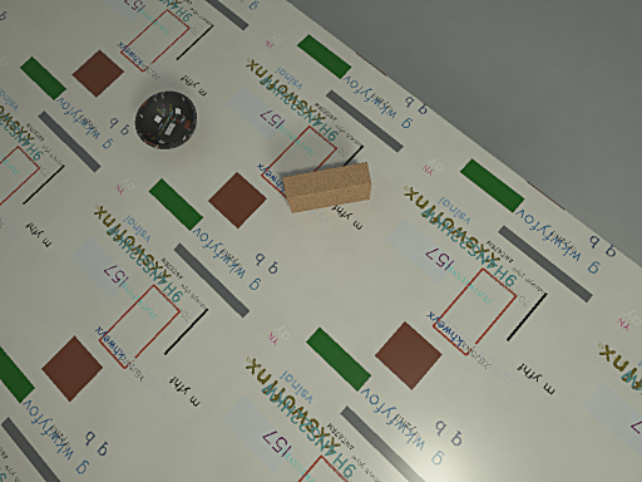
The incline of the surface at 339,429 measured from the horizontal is 0°.
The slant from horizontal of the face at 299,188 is 1°.
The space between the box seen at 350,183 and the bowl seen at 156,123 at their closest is 14cm.
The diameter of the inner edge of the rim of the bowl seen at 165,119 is 7cm.
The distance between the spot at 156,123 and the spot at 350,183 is 29cm.
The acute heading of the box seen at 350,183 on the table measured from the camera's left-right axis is 9°.
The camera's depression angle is 76°.
